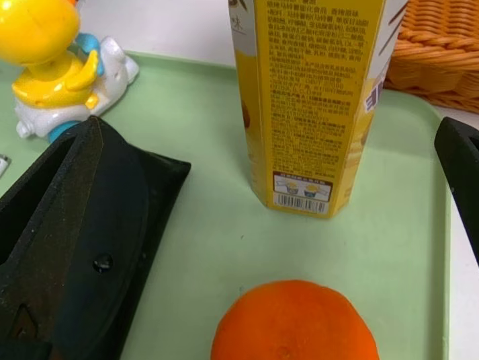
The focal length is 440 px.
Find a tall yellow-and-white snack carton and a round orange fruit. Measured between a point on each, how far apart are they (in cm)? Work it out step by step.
Tall yellow-and-white snack carton: at (313, 60), depth ≈ 15.2 cm
Round orange fruit: at (293, 337), depth ≈ 16.8 cm
Offset across the image ≈ 10.3 cm
Depth offset = 16.8 - 15.2 = 1.6 cm
Straight-line distance = √(offset across the image² + depth offset²) = √(10.3² + 1.6²) = 10.4 cm
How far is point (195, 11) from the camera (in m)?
0.375
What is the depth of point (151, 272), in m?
0.259
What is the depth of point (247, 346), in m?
0.171
